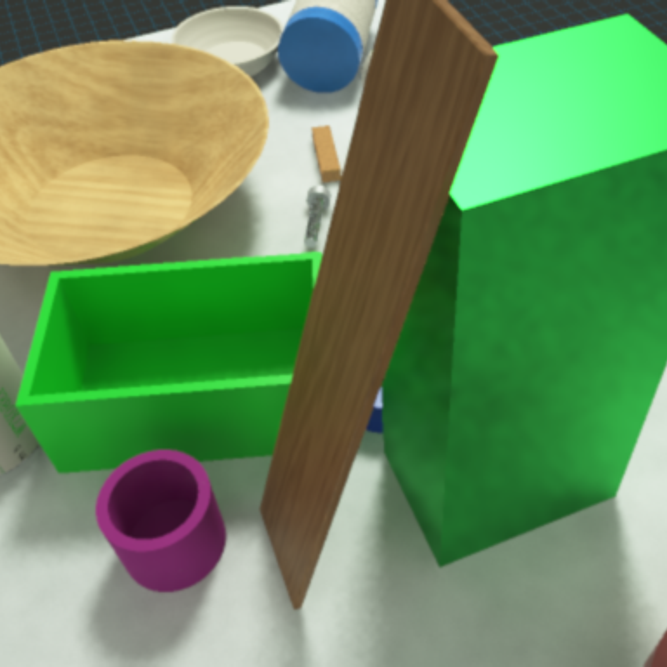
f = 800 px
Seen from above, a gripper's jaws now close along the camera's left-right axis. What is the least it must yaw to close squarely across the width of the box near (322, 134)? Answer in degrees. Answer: 4°.
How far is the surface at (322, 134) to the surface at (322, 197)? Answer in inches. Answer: 2.6 inches.
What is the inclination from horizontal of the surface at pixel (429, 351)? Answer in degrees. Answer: 90°.
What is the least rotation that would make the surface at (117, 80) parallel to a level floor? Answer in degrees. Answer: 44°.
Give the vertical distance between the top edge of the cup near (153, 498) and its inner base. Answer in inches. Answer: 1.3 inches.
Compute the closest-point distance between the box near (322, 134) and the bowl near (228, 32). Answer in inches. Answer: 3.1 inches.
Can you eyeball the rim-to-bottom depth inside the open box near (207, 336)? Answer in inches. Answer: 2.0 inches.
